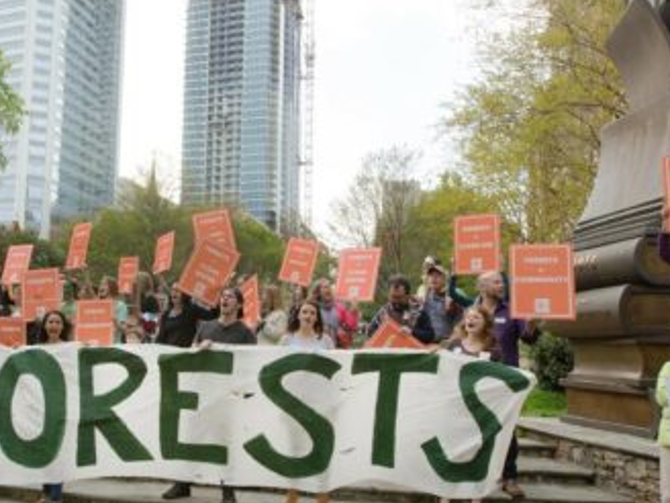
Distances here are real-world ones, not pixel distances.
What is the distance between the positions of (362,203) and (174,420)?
30800mm

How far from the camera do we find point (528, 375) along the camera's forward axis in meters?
6.42

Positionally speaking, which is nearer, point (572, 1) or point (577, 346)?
point (577, 346)

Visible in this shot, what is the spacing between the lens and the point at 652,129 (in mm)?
9751

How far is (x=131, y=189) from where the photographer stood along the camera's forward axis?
1692 inches

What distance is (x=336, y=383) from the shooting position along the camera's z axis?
6282 mm

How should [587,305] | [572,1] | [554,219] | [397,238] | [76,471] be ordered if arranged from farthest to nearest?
[397,238] > [554,219] > [572,1] > [587,305] > [76,471]

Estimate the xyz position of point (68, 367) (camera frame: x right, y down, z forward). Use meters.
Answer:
(-2.40, 1.05, 6.25)

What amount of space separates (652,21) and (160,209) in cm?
3524

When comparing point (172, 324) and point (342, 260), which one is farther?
point (342, 260)

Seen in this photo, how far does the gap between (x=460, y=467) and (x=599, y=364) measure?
3.28 meters

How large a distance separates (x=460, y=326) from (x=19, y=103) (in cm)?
2221

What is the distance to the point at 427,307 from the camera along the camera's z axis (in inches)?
335

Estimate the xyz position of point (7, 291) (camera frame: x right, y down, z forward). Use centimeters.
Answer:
(-621, 75, 1295)

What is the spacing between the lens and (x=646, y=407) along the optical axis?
7.98 metres

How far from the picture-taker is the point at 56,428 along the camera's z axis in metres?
6.08

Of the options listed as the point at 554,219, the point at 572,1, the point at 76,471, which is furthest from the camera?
the point at 554,219

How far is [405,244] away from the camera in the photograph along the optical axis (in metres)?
36.9

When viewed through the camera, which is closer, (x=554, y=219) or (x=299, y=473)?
(x=299, y=473)

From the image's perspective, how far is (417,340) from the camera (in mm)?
8015

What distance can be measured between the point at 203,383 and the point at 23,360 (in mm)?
1685

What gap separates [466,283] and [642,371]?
32.0 meters

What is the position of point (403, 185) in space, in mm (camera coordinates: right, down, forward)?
(2963, -3129, 36476)
